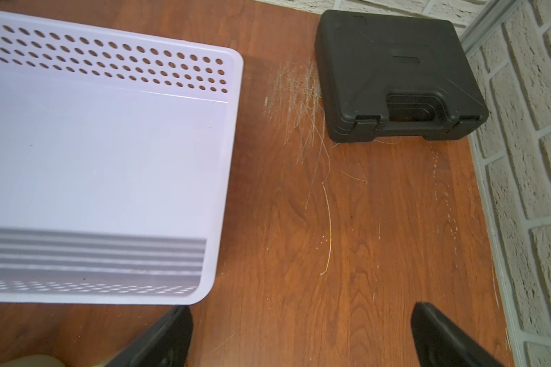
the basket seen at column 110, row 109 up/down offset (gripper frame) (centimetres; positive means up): 3.8
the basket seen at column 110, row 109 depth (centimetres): 30.1
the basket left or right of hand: left
